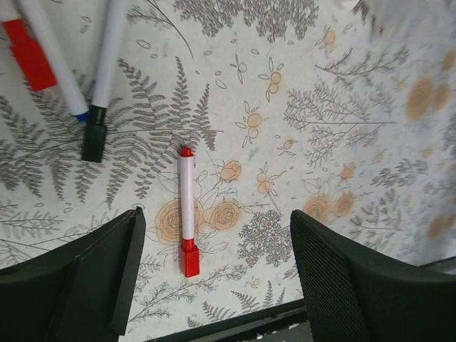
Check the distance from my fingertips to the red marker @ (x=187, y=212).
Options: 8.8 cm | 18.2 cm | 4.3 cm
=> 8.8 cm
